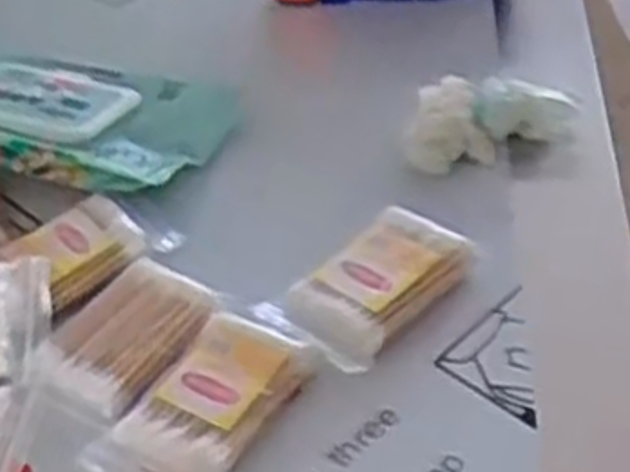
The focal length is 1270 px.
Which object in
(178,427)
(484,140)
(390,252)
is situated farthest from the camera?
(484,140)

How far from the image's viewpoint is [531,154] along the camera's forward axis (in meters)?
0.652

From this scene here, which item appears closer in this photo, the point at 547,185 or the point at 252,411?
the point at 252,411

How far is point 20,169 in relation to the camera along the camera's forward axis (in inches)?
26.14

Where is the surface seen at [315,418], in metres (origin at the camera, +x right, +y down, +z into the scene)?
(0.001, 0.076, 0.530)

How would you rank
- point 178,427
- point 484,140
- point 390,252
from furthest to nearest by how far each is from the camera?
point 484,140
point 390,252
point 178,427

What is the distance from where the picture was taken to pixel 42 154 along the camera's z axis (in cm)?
65.6

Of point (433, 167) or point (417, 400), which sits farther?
point (433, 167)

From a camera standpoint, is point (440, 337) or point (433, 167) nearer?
point (440, 337)

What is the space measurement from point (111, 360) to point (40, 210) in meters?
0.134

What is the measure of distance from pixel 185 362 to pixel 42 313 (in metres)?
0.078

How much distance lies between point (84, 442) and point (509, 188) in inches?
9.42

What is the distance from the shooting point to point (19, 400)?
557 mm

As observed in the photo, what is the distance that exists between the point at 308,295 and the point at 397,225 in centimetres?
5.6

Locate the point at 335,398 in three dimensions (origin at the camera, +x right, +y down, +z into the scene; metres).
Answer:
(0.009, 0.068, 0.534)

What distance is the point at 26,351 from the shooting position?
1.874 feet

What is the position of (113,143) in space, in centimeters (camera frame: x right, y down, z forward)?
(-10.6, -4.9, 67.2)

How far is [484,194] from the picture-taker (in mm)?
614

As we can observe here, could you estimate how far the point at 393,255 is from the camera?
1.876 feet

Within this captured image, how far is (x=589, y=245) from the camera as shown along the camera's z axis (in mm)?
607

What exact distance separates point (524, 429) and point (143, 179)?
236 mm

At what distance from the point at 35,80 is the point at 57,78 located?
0.012 meters

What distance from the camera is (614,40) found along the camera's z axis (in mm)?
1483
